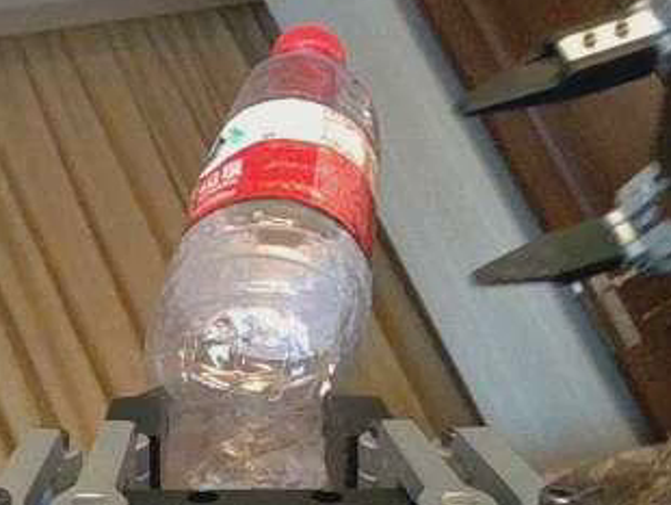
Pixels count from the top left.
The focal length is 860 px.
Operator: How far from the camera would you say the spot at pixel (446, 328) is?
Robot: The depth is 257.6 cm.
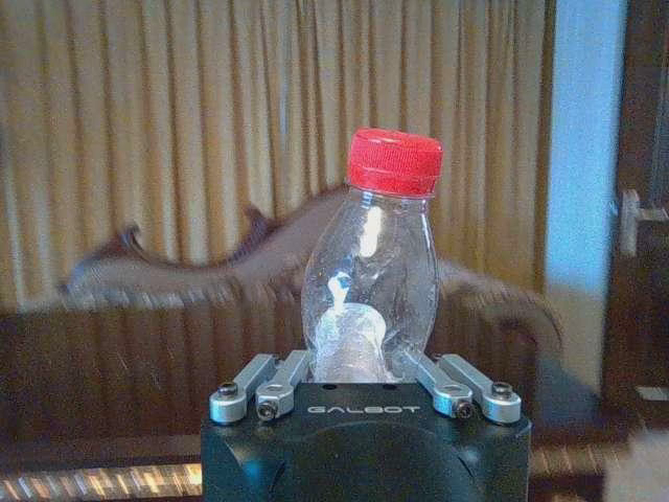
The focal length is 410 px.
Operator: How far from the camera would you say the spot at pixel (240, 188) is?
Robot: The depth is 239.9 cm.
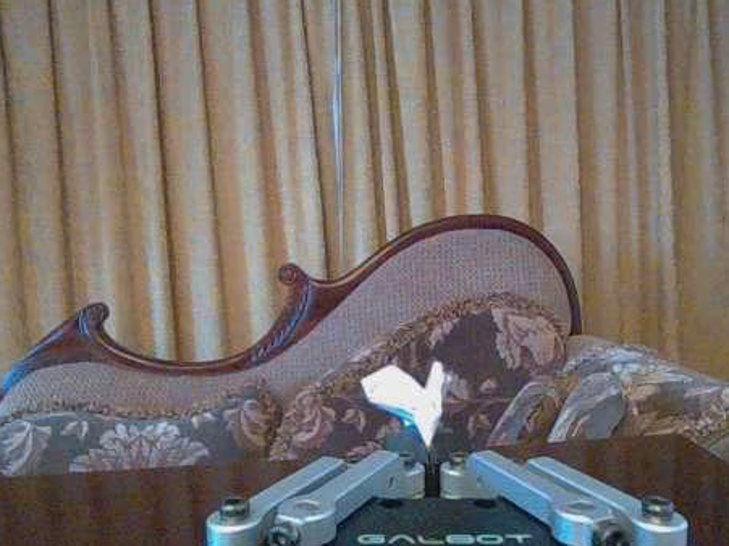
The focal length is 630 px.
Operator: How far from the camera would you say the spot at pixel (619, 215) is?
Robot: The depth is 236.0 cm.
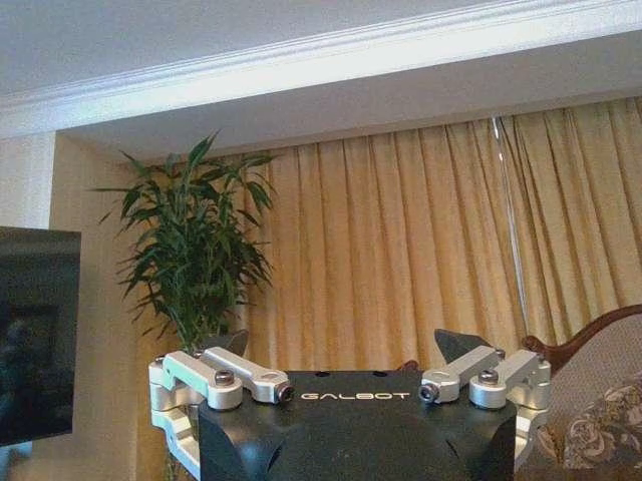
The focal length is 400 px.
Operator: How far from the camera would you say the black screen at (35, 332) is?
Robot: The depth is 177.0 cm.
